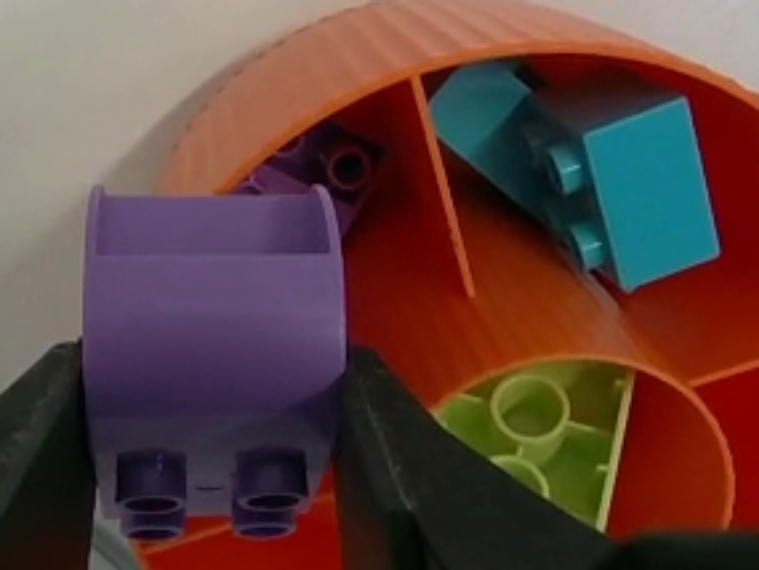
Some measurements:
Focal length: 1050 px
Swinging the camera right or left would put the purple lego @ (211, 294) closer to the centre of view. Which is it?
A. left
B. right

A

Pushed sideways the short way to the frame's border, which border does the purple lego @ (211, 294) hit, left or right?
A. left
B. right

A

